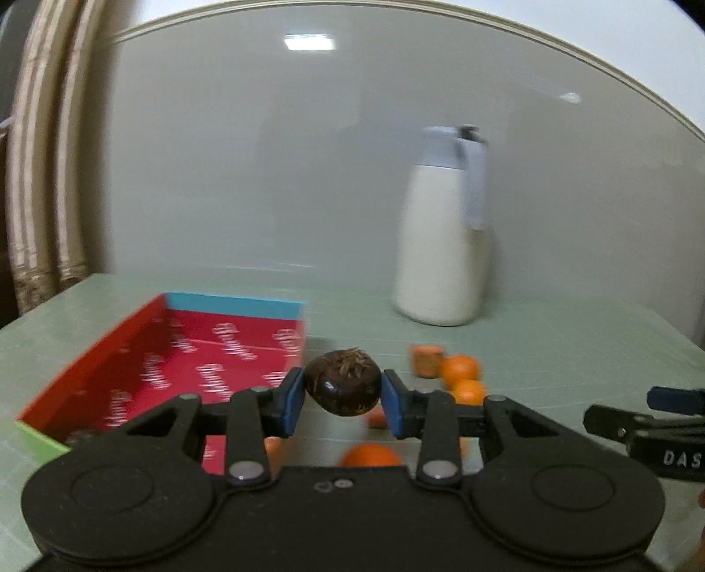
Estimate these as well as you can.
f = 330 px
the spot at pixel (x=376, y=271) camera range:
57.0 cm
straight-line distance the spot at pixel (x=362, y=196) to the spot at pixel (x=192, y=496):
52.7 cm
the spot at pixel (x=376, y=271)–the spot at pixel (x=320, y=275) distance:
9.8 cm
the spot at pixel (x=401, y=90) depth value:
46.4 cm
